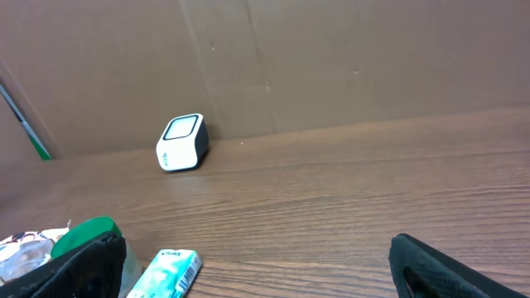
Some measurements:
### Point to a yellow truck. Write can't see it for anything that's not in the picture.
can't see it

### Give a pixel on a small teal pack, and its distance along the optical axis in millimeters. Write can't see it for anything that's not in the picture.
167,271, 302 millimetres

